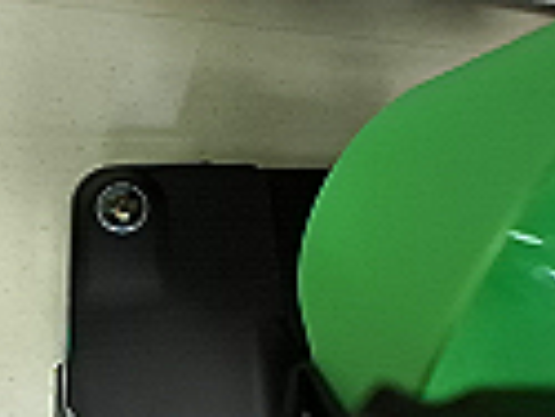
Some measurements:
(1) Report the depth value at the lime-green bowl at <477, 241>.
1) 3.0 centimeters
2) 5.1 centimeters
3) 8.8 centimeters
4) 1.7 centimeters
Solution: 3)
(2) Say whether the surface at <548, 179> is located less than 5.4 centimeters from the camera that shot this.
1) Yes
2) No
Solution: 2)
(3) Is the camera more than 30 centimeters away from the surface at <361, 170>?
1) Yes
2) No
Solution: 2)
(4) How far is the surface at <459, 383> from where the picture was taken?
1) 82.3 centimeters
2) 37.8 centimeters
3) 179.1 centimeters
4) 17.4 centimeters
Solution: 4)
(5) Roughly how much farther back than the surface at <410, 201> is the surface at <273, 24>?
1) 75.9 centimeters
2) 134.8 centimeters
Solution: 1)
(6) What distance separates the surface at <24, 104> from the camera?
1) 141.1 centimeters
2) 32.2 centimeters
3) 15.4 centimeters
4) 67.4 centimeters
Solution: 4)
